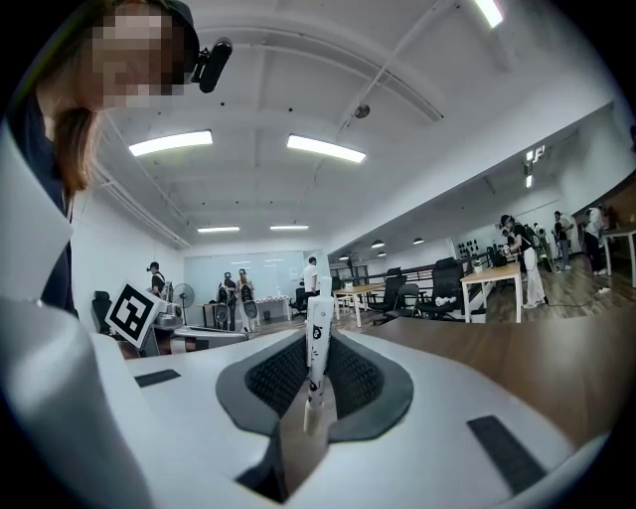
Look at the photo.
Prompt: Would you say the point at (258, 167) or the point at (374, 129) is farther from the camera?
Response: The point at (258, 167).

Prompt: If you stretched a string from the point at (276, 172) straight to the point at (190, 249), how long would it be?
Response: 399 centimeters.

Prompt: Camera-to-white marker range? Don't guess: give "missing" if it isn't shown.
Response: 9 centimeters.

